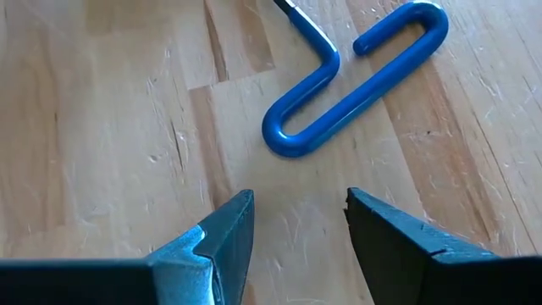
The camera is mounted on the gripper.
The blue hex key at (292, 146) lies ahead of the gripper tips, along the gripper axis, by 1.8 centimetres.
